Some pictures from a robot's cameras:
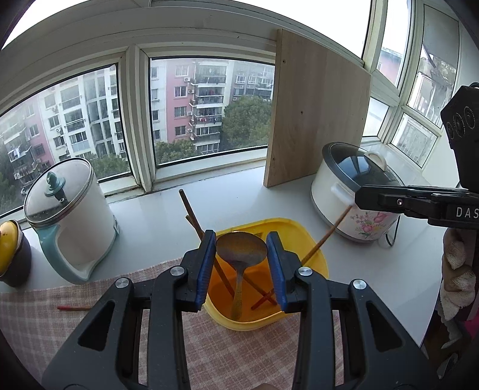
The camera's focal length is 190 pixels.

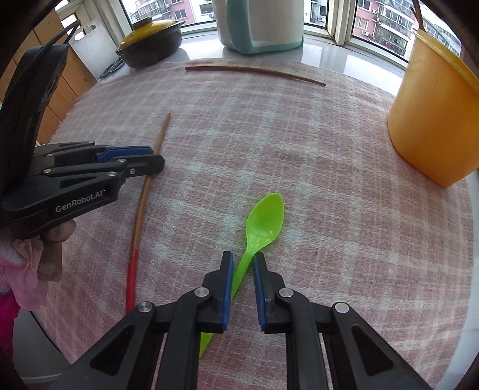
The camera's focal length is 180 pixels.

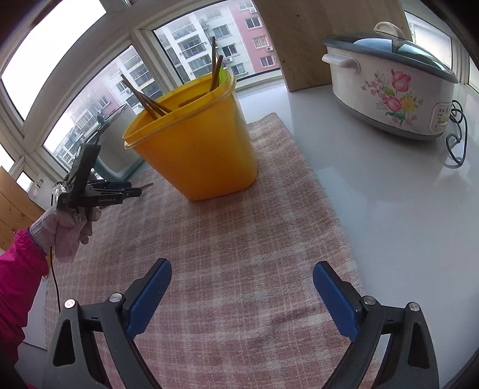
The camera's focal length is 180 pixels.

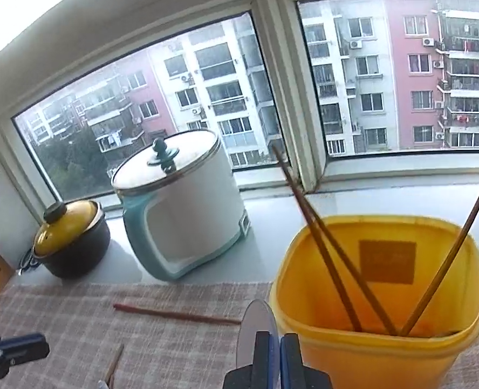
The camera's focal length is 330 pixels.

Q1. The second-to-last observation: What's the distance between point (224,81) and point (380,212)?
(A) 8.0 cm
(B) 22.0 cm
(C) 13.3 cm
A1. B

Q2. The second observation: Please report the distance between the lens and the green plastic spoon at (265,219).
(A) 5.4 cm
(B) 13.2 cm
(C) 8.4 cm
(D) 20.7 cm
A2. B

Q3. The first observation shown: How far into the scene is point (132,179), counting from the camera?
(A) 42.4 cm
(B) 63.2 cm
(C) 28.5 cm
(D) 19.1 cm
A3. A

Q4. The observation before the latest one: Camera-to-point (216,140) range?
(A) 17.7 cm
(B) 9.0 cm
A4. A

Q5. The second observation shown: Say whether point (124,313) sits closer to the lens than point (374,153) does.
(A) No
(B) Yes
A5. B

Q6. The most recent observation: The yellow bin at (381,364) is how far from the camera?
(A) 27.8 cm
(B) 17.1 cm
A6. B

